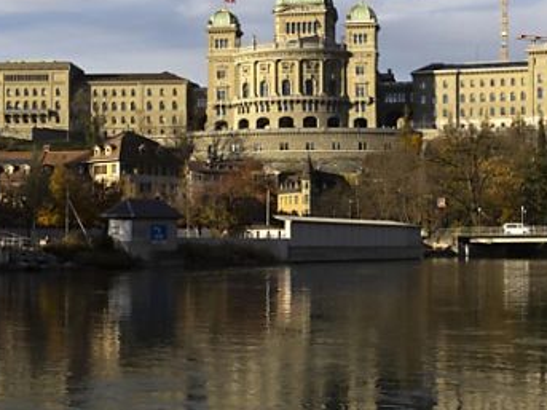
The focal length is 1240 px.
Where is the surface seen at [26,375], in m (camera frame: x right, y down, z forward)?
(-5.52, 3.82, 27.87)

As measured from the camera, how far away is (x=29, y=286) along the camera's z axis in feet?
217

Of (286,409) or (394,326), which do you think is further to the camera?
(394,326)

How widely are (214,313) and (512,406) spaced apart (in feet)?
82.0

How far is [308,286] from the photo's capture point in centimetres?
6786

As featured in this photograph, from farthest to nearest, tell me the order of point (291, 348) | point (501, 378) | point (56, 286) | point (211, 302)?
point (56, 286) > point (211, 302) > point (291, 348) > point (501, 378)

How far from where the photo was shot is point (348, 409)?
2291 centimetres

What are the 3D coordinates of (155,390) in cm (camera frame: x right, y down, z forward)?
(-242, 381, 2555)

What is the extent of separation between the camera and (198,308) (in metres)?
50.1

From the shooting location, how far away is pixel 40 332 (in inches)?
1532

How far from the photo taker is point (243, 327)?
40664 millimetres

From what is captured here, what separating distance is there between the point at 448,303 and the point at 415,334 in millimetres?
15329

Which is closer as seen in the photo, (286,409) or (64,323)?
(286,409)

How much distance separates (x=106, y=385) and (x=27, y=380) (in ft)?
6.26

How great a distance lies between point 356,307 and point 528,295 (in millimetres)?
11737

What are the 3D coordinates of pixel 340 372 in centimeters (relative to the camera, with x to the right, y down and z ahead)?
(154, 384, 2829)

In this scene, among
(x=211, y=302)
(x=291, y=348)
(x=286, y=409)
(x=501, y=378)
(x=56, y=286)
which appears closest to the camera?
(x=286, y=409)

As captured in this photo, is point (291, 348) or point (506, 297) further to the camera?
point (506, 297)

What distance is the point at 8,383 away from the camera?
26.5m

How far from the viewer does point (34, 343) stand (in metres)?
35.2

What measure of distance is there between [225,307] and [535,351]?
2028cm

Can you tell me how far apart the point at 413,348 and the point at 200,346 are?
5889 millimetres

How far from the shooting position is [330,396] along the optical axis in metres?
24.6
